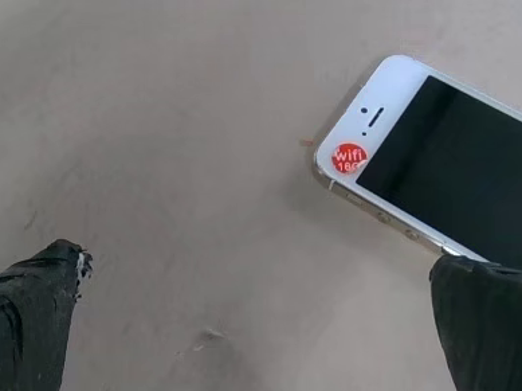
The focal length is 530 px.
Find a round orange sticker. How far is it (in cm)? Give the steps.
Pixel: (348, 157)
Opposite edges: (336, 169), (359, 146)
Apparent size = sqrt((359 - 336)**2 + (169 - 146)**2) = 33 px
Actual size ~ 1.0 cm
Distance from the camera = focal length * actual size / apparent size = 530 * 1.0 / 33 = 16.1 cm
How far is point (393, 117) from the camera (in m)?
0.17
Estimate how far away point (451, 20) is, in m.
0.18
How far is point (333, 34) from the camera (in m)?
0.19
